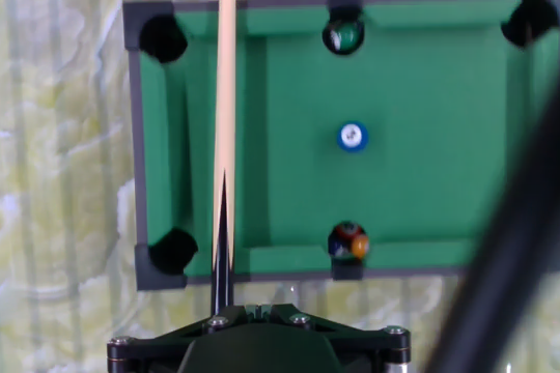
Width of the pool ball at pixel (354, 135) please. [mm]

Side to side, the width of the pool ball at pixel (354, 135) is about 23mm.

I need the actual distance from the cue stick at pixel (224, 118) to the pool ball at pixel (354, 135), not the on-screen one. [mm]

Straight-line distance, the cue stick at pixel (224, 118) to the pool ball at pixel (354, 135): 100mm.

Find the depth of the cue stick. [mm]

From the viewpoint of this photo, the cue stick is 351mm away.

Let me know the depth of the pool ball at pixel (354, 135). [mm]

In this image, the depth of the pool ball at pixel (354, 135) is roughly 358mm.

